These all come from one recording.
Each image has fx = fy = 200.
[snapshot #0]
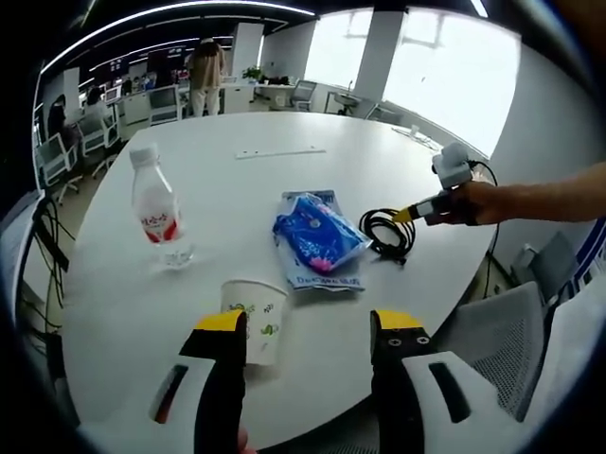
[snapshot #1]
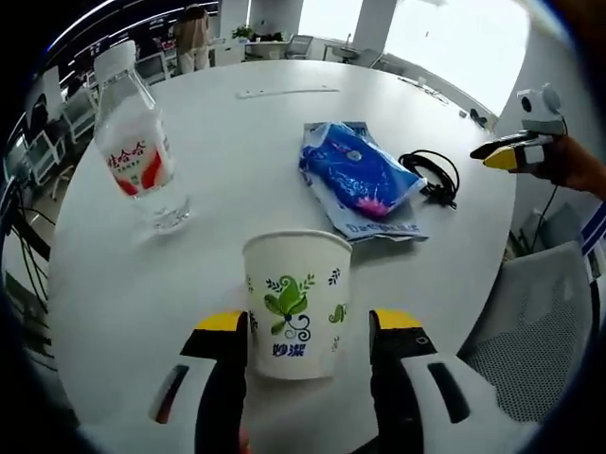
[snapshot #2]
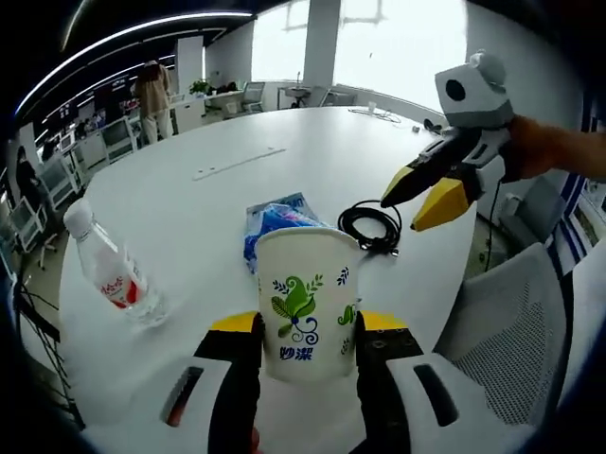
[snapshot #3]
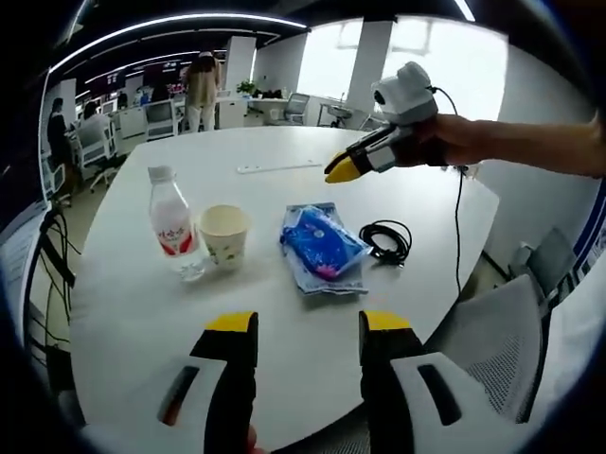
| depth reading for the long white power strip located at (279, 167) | 59.0 cm |
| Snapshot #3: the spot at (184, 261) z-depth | 22.5 cm |
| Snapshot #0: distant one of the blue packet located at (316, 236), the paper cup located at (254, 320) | The blue packet |
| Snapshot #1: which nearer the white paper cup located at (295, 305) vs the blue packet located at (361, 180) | The white paper cup |
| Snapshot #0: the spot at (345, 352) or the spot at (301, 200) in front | The spot at (345, 352) |
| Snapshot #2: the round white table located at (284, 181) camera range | 43.6 cm |
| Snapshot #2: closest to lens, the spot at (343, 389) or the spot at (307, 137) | The spot at (343, 389) |
